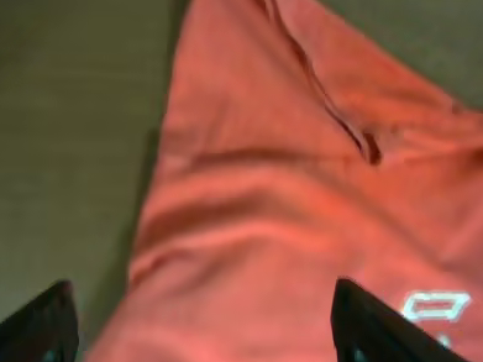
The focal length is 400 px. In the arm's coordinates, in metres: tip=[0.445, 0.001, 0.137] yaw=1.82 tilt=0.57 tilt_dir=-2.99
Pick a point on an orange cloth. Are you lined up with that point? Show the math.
Orange cloth: at (306, 183)
Spot straight below the gripper: (191, 241)
Offset right in the picture: about 0.071 m
Offset up in the picture: about 0.036 m
Picture right, in the arm's axes = (cos(yaw), sin(yaw)) = (cos(1.82), sin(1.82)) = (-0.247, 0.969)
Picture up, in the arm's axes = (-sin(yaw), cos(yaw)) = (-0.969, -0.247)
Move = offset right * picture right + offset up * picture up = 0.071 * (-0.247, 0.969) + 0.036 * (-0.969, -0.247) = (-0.052, 0.060) m
New position = tip + move = (0.445, 0.001) + (-0.052, 0.060) = (0.393, 0.061) m
Length of the move = sqrt((-0.052)^2 + 0.060^2) = 0.079 m
Lined up (within 0.02 m)? 0.079 >= 0.02, so no
